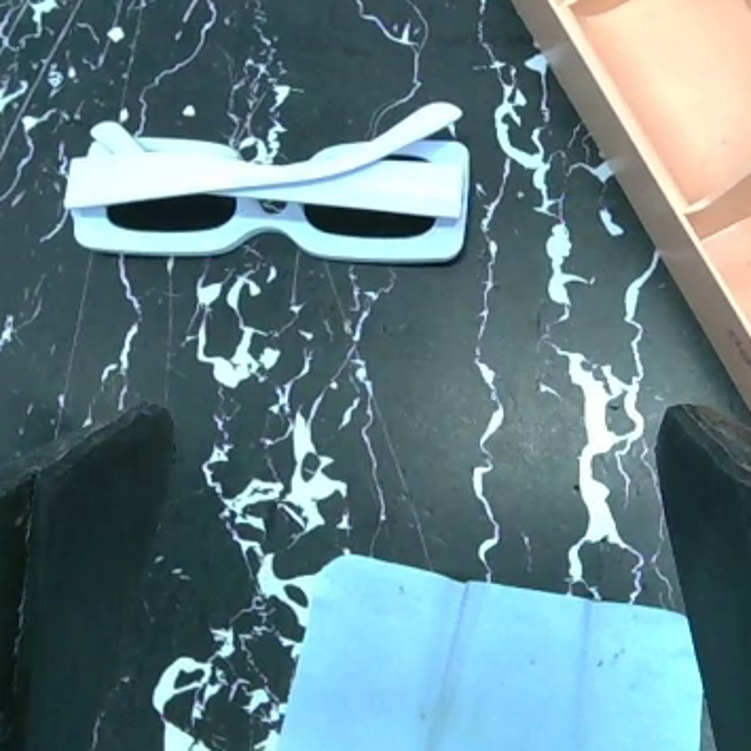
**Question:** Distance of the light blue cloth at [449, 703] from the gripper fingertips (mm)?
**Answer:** 156 millimetres

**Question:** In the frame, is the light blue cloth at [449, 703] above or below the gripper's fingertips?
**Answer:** below

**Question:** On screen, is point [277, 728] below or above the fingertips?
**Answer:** below

